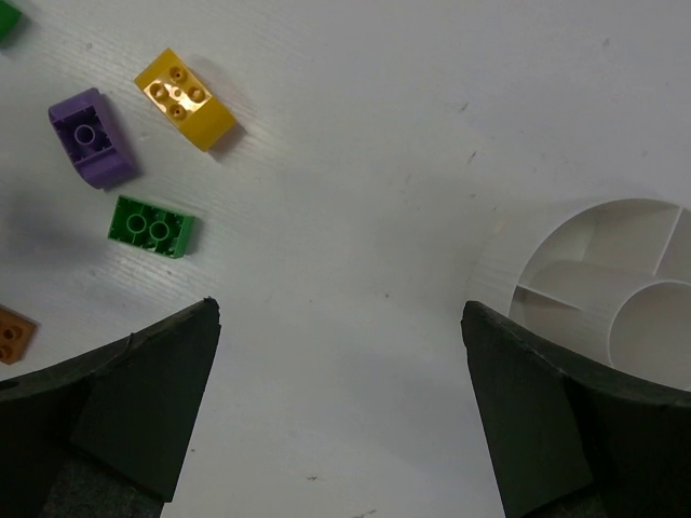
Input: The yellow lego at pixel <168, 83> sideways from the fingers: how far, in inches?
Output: left: 4.4 inches
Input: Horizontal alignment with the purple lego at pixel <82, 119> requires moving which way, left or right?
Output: left
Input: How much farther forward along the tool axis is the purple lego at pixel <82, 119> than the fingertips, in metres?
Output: 0.168 metres
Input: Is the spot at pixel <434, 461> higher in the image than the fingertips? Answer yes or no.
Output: no
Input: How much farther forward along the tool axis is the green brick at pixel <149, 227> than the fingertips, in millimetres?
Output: 116 millimetres
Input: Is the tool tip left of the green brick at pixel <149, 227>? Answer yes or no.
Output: no
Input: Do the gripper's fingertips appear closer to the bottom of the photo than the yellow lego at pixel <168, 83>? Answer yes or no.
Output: yes
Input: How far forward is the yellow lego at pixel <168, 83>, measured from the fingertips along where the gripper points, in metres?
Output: 0.171 metres
